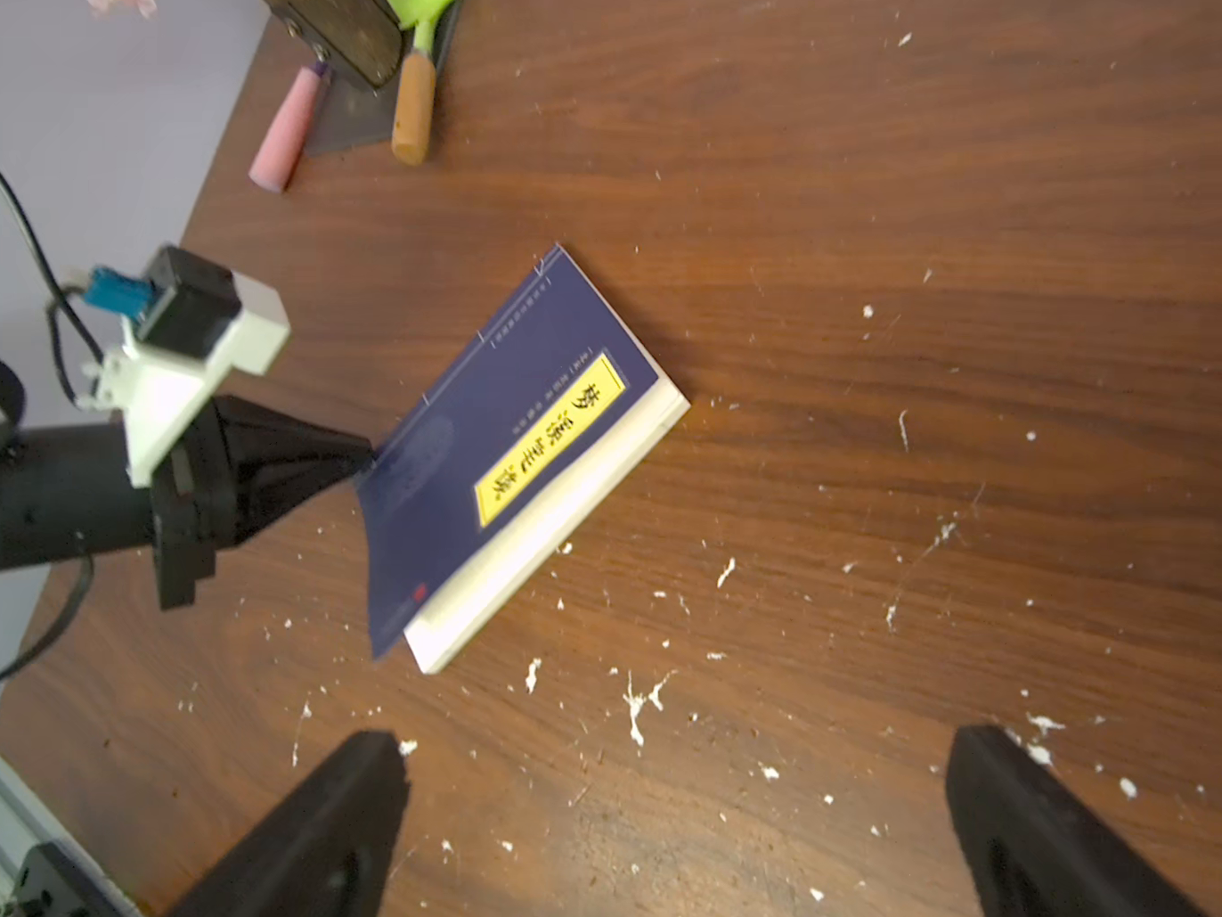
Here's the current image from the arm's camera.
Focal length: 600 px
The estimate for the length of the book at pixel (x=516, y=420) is 209 mm.
